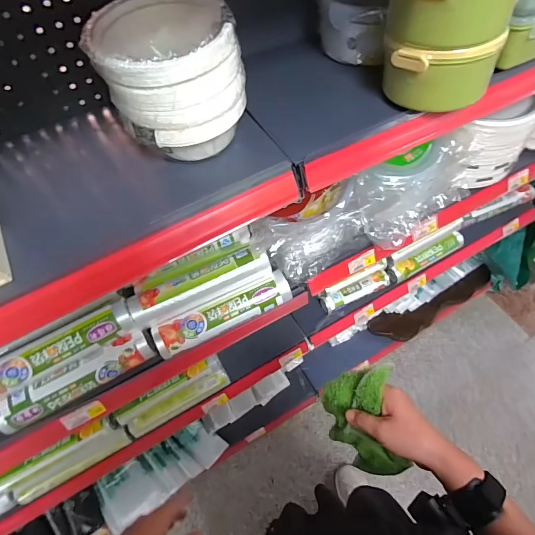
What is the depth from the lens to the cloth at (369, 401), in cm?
48.7
